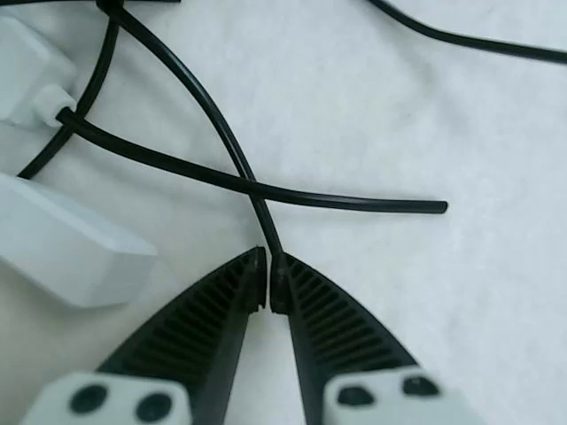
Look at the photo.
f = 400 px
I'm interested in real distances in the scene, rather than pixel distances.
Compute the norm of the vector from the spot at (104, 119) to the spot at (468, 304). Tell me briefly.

I'd say 6 inches.

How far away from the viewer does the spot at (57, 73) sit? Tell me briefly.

I'd say 6 inches.

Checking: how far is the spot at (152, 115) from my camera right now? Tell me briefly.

It's roughly 6 inches from the lens.

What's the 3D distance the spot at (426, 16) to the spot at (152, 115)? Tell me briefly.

Somewhere around 4 inches.

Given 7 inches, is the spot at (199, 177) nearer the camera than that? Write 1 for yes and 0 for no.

1

